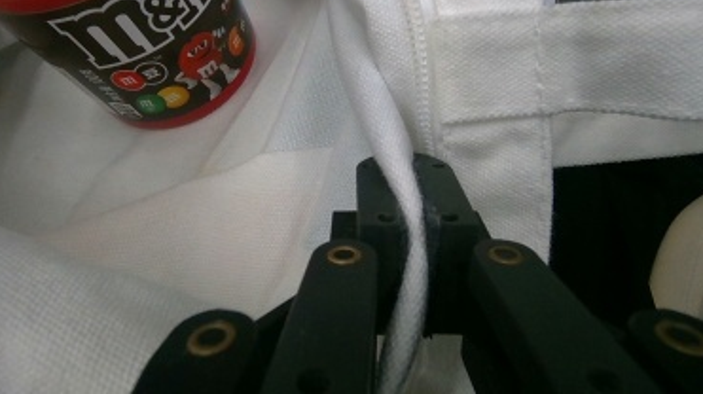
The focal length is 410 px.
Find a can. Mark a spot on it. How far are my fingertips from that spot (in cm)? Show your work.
Where the fingertips would meet: pixel (393, 194), depth: about 11.4 cm
Can: pixel (122, 8), depth: about 10.5 cm
Forward = object depth - fingertip depth = 10.5 - 11.4 = -0.9 cm
Right of the fingertips: about -7.0 cm
Down from the fingertips: about -4.8 cm
Straight-line distance = sqrt(forward^2 + right^2 + down^2) = sqrt((-0.9)^2 + (-7.0)^2 + (-4.8)^2) = 8.5 cm
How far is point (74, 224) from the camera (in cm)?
11.9
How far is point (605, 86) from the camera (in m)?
0.102
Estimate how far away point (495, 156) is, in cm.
10.1
